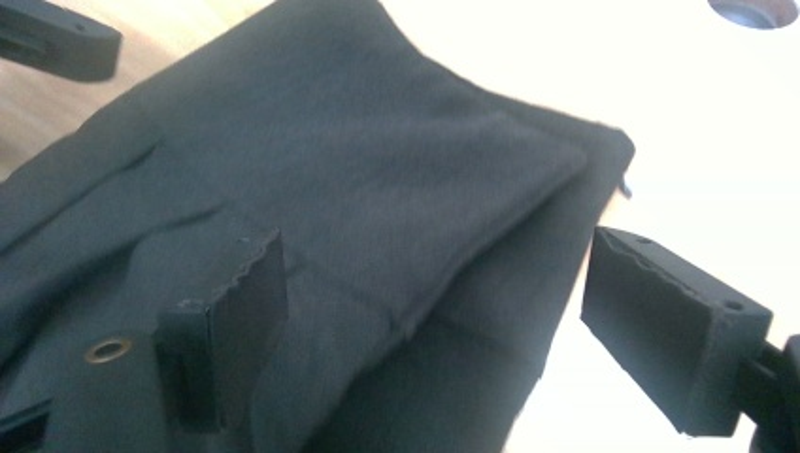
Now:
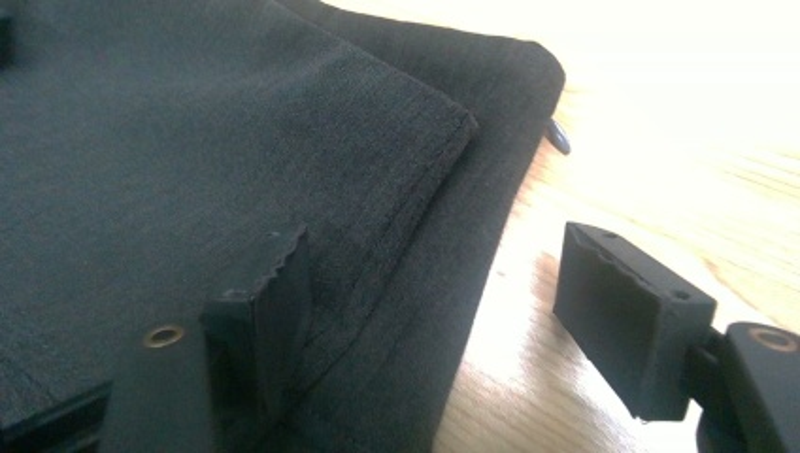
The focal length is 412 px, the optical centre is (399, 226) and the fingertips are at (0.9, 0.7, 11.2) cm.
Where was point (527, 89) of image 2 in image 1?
[613, 154]
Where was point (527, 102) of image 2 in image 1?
[612, 162]
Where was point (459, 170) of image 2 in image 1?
[561, 197]
